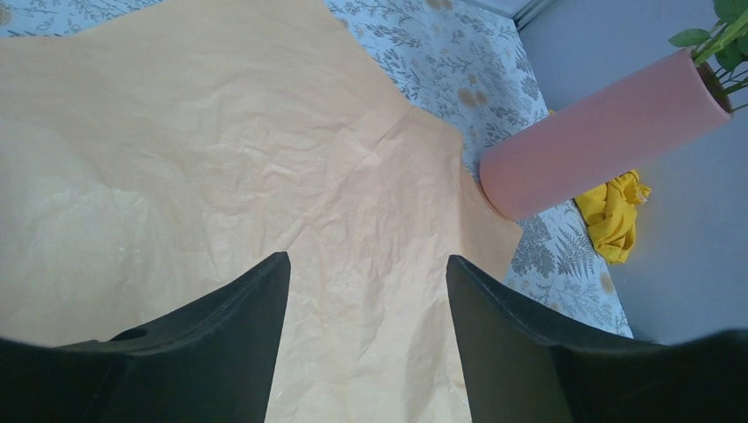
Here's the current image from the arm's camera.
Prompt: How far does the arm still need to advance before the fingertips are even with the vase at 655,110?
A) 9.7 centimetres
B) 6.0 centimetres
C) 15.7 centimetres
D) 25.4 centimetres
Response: D) 25.4 centimetres

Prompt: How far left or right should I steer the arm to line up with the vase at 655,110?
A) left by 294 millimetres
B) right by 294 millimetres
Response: B) right by 294 millimetres

